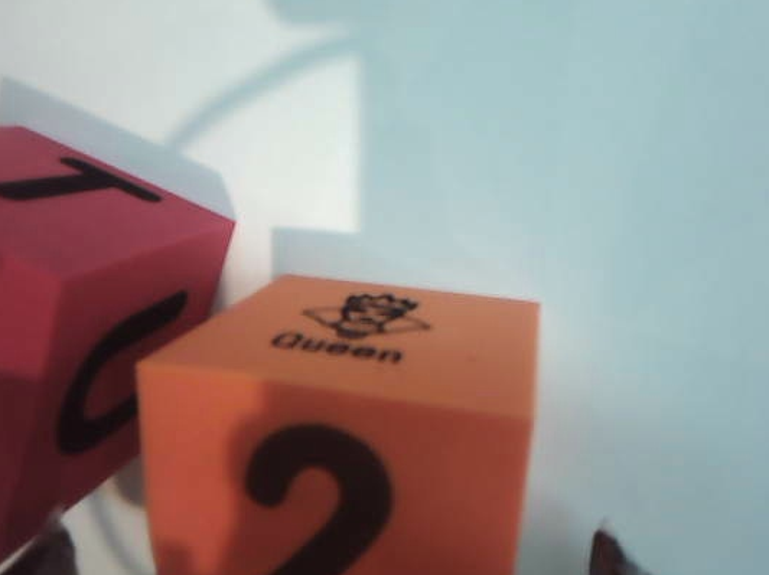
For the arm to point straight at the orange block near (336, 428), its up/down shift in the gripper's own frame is one inch up.
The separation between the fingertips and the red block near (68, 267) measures two inches.
